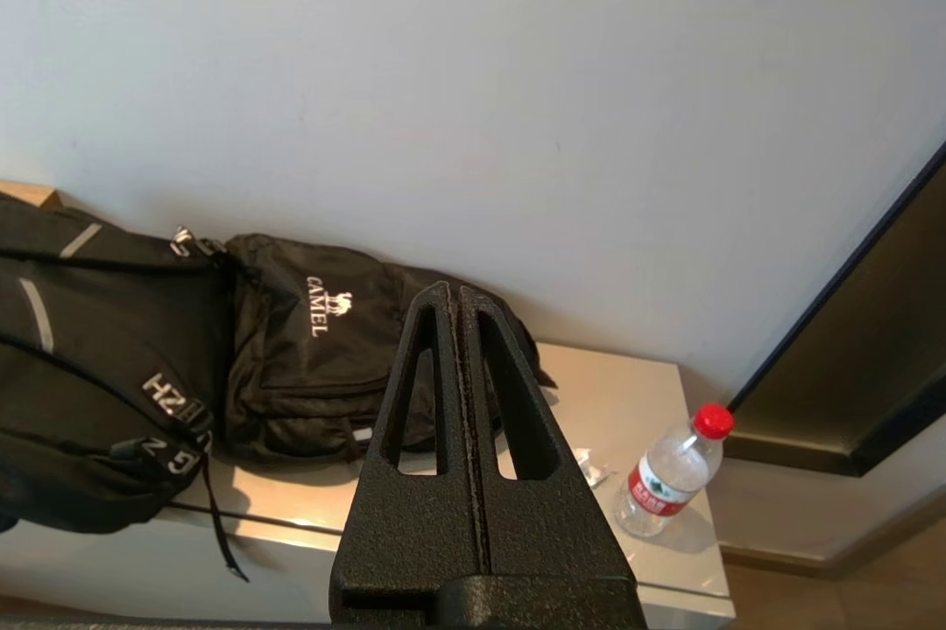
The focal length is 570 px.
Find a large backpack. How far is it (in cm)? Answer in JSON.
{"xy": [38, 320], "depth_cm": 48.8}
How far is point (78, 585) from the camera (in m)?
0.886
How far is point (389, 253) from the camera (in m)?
0.761
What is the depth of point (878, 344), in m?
0.782
